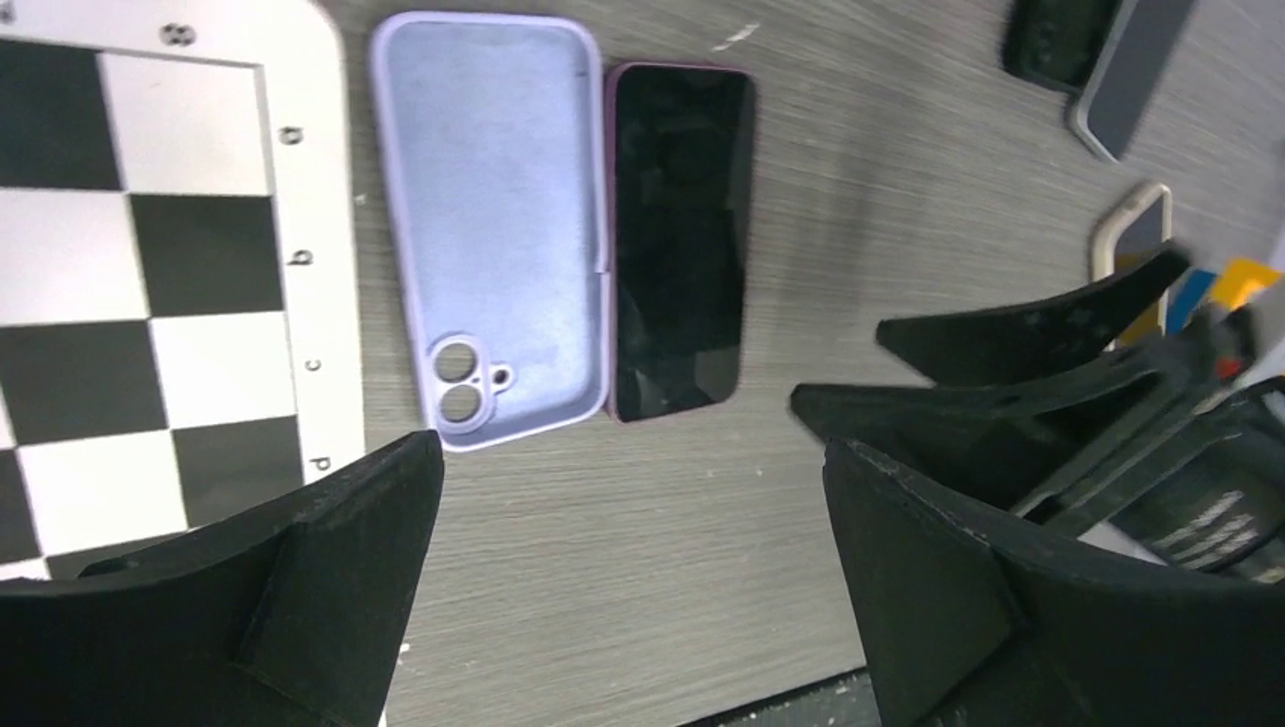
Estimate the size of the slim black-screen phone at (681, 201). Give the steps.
True size ≈ 14.4 cm
Edges: (681, 67), (681, 411)
Size in the image = 411 − 67 = 344 px
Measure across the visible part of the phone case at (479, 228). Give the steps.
True size ≈ 7.8 cm
Edges: (394, 233), (606, 223)
Size in the image = √((606 − 394)² + (233 − 223)²) = 212 px
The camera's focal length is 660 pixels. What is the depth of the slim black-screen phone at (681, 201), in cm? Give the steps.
Depth = focal length × true size ÷ size in the image = 660 × 14.4 ÷ 344 = 27.6 cm
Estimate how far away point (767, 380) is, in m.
0.338
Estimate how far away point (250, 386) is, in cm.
21.7
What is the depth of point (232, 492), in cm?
22.5
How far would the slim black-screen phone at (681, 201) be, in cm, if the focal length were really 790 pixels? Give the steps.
Depth = focal length × true size ÷ size in the image = 790 × 14.4 ÷ 344 = 33.1 cm
